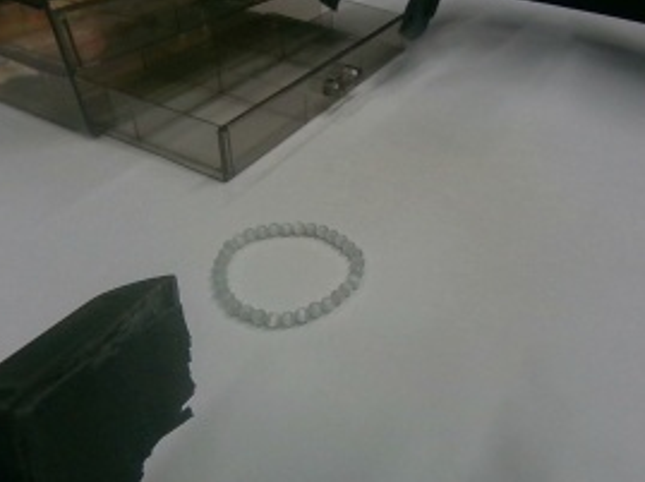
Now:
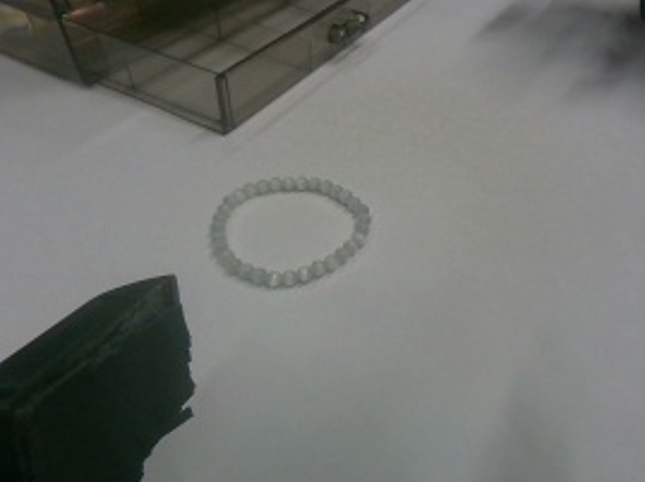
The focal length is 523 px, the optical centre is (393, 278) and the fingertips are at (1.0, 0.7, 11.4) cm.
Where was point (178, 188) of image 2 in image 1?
[181, 233]
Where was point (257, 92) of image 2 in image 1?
[256, 142]
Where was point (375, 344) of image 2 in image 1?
[370, 379]
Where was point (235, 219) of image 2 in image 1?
[235, 263]
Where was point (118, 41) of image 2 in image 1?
[124, 95]
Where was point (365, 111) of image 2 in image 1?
[358, 159]
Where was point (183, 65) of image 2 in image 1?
[186, 118]
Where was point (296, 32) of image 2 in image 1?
[293, 86]
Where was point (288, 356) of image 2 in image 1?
[287, 391]
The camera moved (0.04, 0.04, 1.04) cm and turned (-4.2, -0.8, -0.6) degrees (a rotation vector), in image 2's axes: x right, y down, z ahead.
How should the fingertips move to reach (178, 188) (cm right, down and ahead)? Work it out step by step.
In image 1: (181, 233)
Lens distortion: small
Without the rotation = (181, 233) rotated by (4.2, 0.8, 0.6) degrees = (188, 192)
Disparity in x = 188 - 178 = 10 px
Pixels from centre = 188 - 393 = -205 px
Depth = (focal length · move right - pixels from centre · move ahead) / disparity = (523 · 0.04 - (-205) · 1.04) / 10 = (20.92 - (-213.2)) / 10 = 234.12 / 10 = 23.4 cm
Right of the camera = (x - centre x) · depth / focal length = (178 - 393) · 23.4 / 523 = -9.6 cm
Down from the camera = (y - centre y) · depth / focal length = (188 - 278) · 23.4 / 523 = -4.0 cm
From the fingertips = (right, down, depth) - fingertips = (-9.6, -4.0, 23.4) - (1.0, 0.7, 11.4) = (-10.6, -4.7, 12.0) cm
Between the fingers? no
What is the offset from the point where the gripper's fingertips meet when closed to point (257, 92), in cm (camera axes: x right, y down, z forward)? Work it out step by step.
In image 1: (256, 142)
Lens distortion: small
Without the rotation = (256, 142) rotated by (4.2, 0.8, 0.6) degrees = (262, 99)
Disparity in y = 99 - 92 = 7 px, too small to triangulate
Depth ≈ 26.8 cm
Right of the camera = (x - centre x) · depth / focal length = (257 - 393) · 26.8 / 523 = -7.0 cm
Down from the camera = (y - centre y) · depth / focal length = (92 - 278) · 26.8 / 523 = -9.5 cm
From the fingertips = (right, down, depth) - fingertips = (-7.0, -9.5, 26.8) - (1.0, 0.7, 11.4) = (-8.0, -10.2, 15.4) cm
Between the fingers? no
